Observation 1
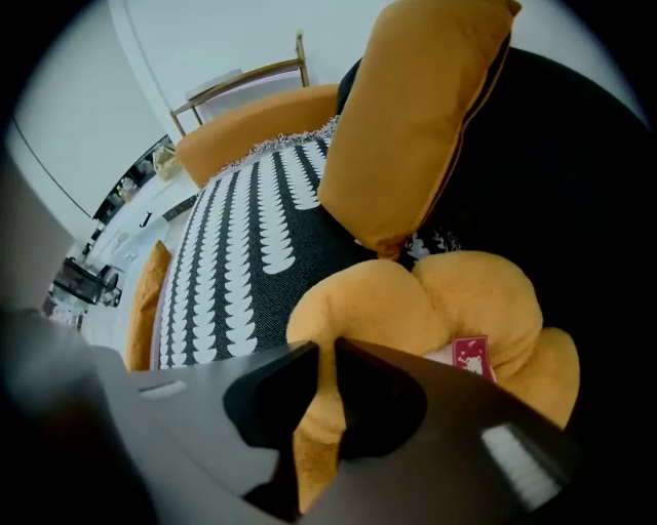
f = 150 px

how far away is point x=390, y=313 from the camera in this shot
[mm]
~113 mm

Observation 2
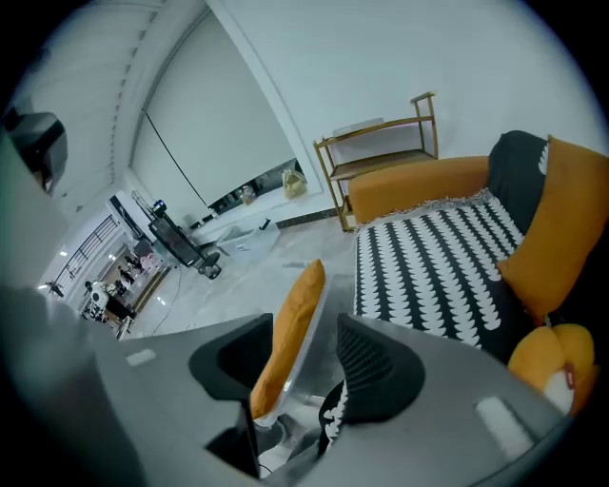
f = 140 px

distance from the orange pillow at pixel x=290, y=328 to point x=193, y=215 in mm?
~2868 mm

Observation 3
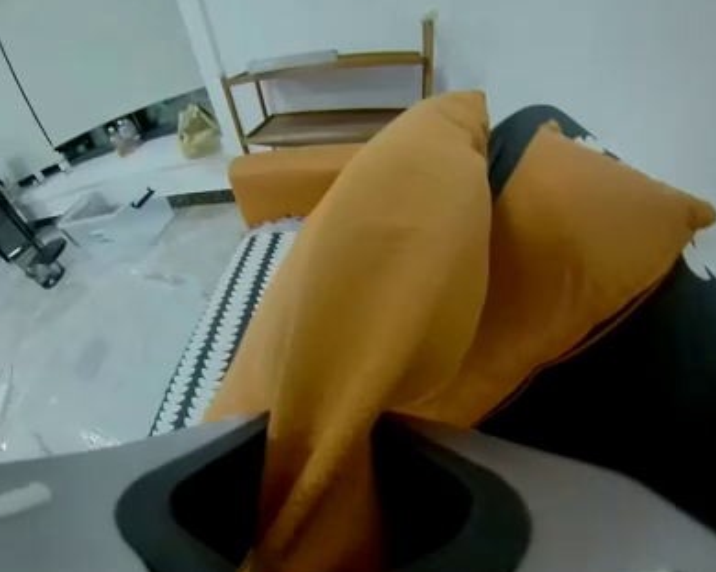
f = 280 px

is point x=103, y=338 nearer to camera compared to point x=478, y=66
no

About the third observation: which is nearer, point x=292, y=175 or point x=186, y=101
point x=292, y=175

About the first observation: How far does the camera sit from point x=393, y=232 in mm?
~157 mm

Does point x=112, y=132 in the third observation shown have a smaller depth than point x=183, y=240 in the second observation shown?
yes

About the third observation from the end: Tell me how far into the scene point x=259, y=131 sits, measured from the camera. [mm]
~346 mm

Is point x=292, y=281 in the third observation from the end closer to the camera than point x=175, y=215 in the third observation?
yes

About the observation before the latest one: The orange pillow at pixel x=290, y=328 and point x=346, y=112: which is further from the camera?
point x=346, y=112

